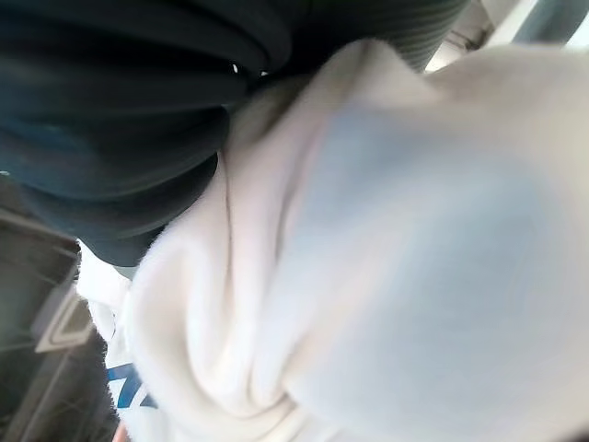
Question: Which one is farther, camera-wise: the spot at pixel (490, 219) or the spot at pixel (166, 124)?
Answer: the spot at pixel (490, 219)

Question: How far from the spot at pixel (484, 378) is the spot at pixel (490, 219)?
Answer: 57 mm

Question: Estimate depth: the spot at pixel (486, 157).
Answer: 93 mm

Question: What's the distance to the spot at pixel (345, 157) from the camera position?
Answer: 88 mm

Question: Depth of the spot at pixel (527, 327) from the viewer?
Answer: 98 mm

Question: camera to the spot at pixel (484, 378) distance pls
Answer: 104 mm

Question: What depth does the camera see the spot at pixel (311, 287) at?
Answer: 100 mm

